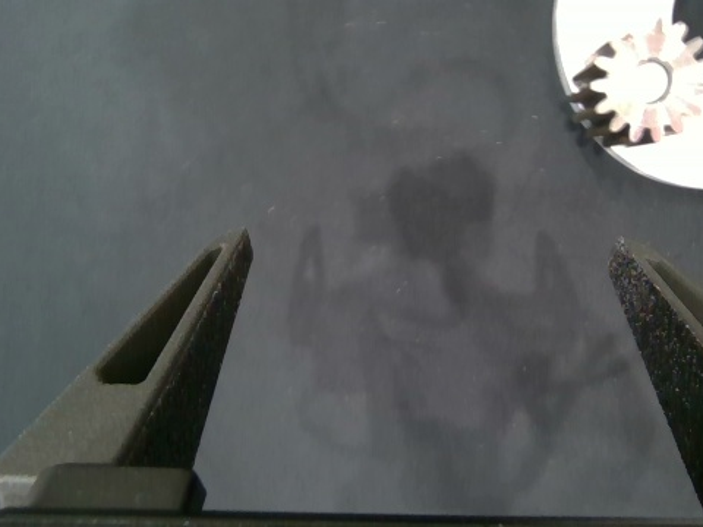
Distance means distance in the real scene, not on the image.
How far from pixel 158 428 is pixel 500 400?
0.571ft

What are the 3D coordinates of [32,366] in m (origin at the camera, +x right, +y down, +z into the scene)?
(-0.149, 0.049, 0.235)

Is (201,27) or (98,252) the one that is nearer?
(201,27)

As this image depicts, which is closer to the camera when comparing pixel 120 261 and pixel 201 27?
pixel 201 27

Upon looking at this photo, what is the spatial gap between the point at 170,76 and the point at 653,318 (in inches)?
7.92

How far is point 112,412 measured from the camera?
0.074 m

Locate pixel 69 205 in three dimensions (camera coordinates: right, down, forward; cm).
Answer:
(-12.5, -2.6, 22.1)

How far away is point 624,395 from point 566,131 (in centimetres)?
12.4

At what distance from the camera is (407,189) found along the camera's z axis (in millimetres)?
204

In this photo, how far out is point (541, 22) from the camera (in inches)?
7.37

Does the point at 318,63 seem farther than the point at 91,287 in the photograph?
No

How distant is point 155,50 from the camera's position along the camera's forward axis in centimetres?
20.6

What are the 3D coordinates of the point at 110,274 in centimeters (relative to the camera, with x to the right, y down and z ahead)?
(-10.8, 0.5, 22.4)

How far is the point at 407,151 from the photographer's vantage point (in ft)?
0.660

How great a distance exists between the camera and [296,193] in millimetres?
209

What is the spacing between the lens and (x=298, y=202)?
210 millimetres

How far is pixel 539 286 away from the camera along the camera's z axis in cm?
20.5

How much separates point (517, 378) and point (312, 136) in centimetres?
14.2

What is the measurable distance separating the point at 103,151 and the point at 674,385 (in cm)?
22.6

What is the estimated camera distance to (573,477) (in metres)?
0.218

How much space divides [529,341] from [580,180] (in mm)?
74
